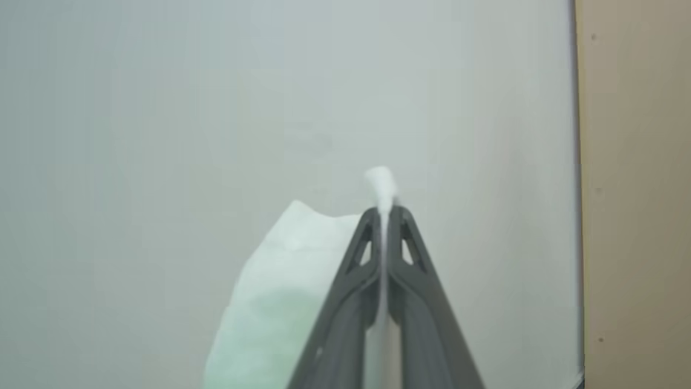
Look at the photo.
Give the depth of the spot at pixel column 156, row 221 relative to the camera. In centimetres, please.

Approx. 32.2 cm

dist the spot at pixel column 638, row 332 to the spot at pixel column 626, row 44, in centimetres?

Approx. 80.2 cm

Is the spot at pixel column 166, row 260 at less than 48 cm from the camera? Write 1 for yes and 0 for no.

1

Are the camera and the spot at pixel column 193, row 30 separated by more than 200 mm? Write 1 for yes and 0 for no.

1

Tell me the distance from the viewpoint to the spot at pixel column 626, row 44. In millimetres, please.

Approx. 706 mm

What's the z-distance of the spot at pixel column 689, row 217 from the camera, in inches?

Approx. 26.6 in

